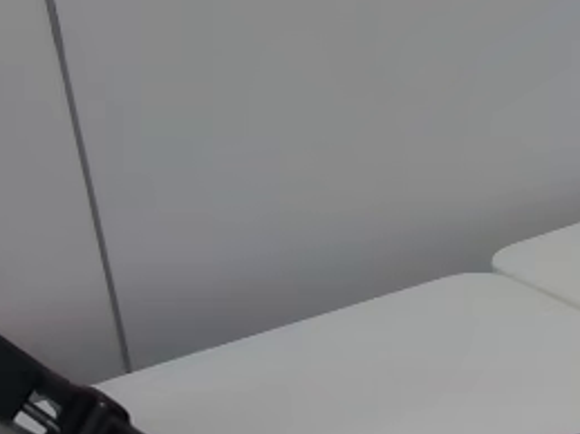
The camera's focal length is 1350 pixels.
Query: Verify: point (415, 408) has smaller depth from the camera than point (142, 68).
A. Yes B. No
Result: A
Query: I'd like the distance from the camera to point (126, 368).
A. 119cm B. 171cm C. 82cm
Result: C
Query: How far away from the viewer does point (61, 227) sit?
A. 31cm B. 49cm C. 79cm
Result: C
